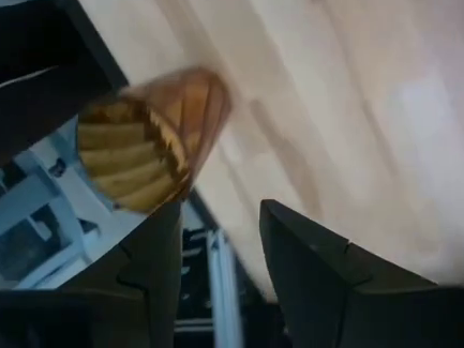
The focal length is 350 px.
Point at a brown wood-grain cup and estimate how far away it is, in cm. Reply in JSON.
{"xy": [150, 155], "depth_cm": 26.8}
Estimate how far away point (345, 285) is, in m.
0.062
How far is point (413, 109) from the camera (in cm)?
24.7
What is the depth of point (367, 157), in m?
0.277
